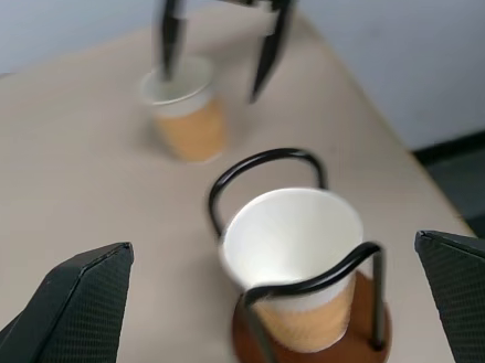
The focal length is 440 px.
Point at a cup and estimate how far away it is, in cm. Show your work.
Location: (186, 107)
Endpoints: (153, 119), (220, 103)
Size in the image = √((220 − 153)² + (119 − 103)²) = 69 px
Actual size ≈ 6.1 cm
Distance from the camera = focal length × actual size ÷ size in the image = 440 × 6.1 ÷ 69 = 38.9 cm
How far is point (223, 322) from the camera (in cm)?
30.2
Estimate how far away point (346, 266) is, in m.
0.19
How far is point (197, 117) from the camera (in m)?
0.37
